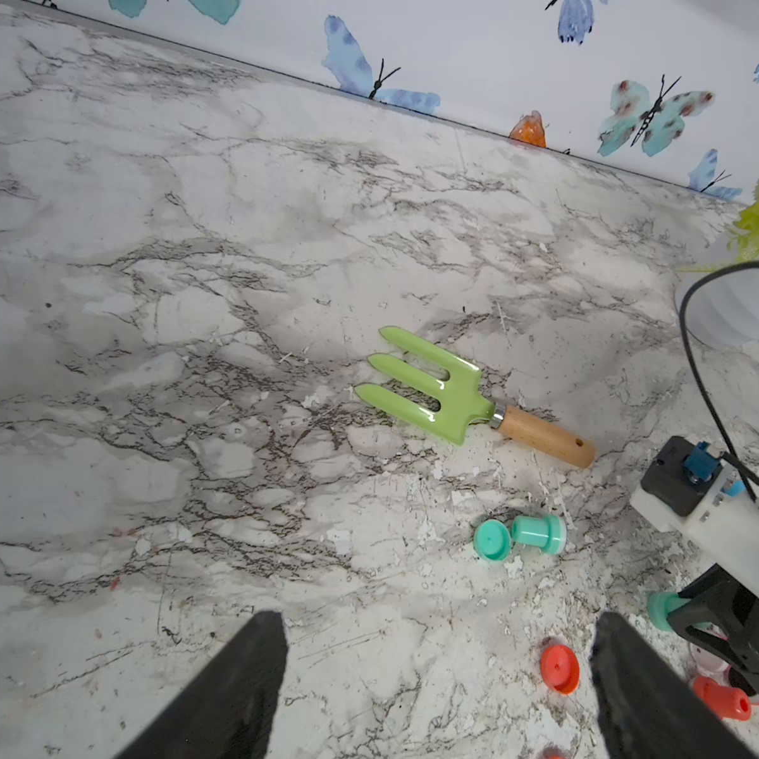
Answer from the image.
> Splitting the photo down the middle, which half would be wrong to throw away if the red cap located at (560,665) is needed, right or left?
right
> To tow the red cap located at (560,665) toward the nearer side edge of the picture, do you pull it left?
no
